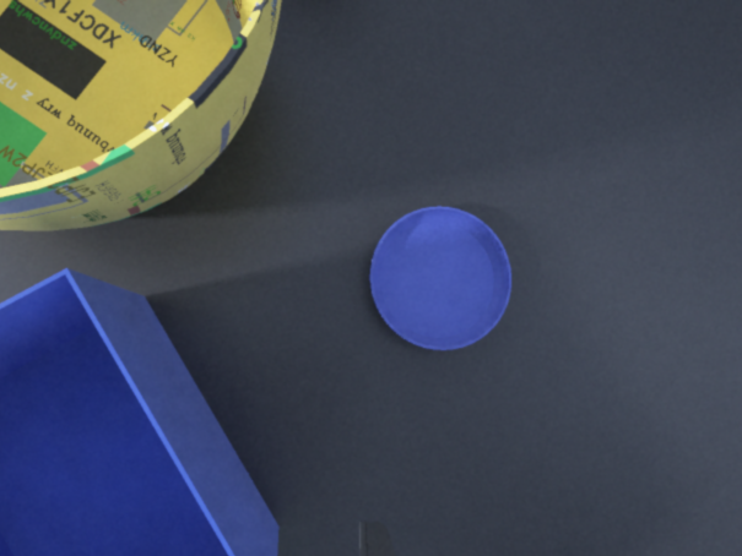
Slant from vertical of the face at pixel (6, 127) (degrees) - 90°
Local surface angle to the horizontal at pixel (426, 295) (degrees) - 0°
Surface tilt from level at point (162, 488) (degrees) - 0°
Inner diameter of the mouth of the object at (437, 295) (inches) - 3.0in
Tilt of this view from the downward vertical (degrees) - 10°
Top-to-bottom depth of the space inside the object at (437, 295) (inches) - 0.4in
